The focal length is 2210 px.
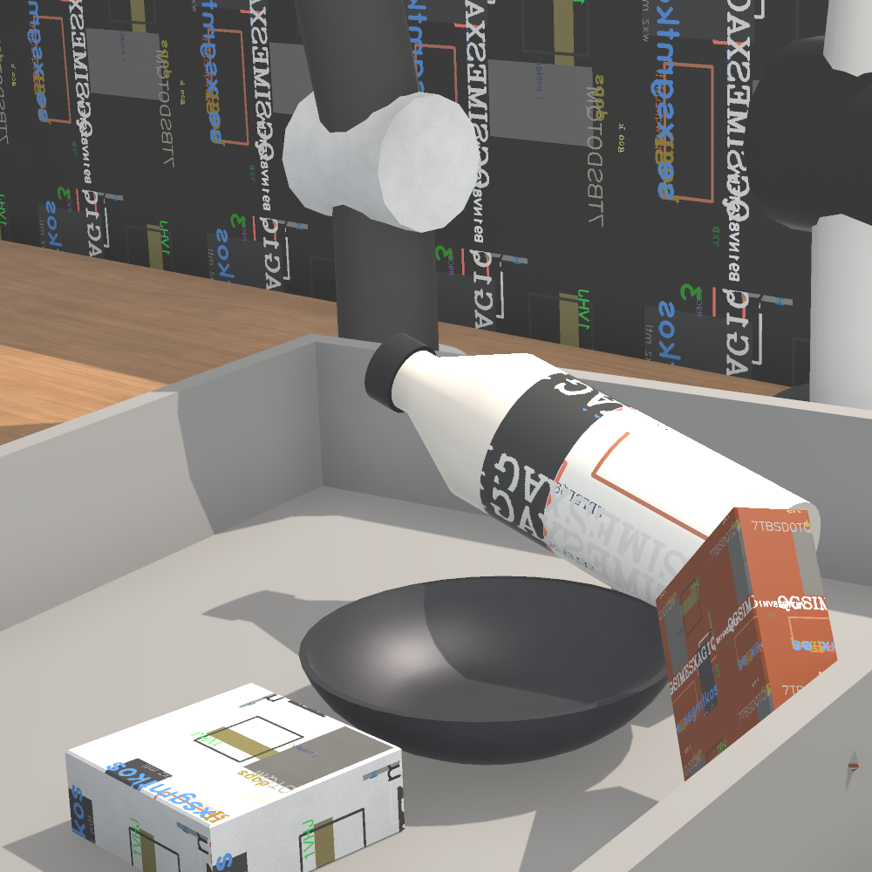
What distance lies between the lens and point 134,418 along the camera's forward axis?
951 mm

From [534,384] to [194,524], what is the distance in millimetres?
215

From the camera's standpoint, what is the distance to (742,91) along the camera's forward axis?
3.926 ft

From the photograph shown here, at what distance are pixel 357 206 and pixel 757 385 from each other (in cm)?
25.8

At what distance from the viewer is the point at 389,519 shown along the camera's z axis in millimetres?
1019

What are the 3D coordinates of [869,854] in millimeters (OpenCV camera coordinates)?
(131, 126, 667)

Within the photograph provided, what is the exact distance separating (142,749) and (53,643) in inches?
7.19

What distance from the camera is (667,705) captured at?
31.75 inches

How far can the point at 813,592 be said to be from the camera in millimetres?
669

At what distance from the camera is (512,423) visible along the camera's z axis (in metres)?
0.839

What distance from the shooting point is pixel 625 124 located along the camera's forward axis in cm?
125.7

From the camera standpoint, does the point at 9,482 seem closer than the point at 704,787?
No

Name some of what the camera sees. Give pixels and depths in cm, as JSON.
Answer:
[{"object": "bowl", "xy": [488, 666], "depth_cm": 83.1}, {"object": "box", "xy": [236, 787], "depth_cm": 68.5}]

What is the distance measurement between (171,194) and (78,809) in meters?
0.880

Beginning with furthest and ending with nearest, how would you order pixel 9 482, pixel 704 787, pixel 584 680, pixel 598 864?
pixel 9 482, pixel 584 680, pixel 704 787, pixel 598 864

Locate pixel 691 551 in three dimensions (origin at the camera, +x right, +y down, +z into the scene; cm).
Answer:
(9.2, 4.1, 79.4)

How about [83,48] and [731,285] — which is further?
[83,48]

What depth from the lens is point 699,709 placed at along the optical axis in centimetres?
69.5
